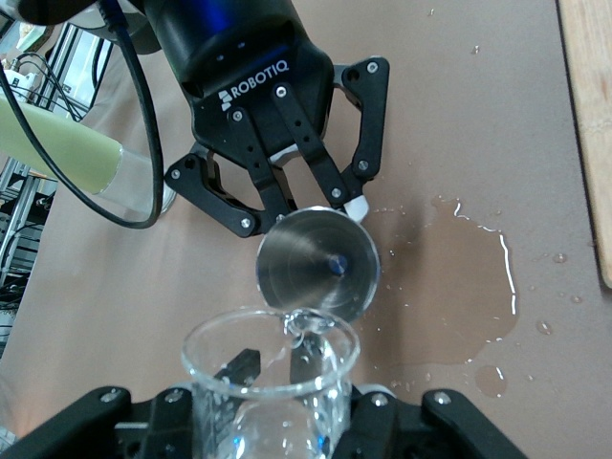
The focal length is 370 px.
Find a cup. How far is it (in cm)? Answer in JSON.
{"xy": [271, 370], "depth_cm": 14.0}
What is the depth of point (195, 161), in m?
0.211
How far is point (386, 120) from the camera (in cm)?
32.5
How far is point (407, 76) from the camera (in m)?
0.326
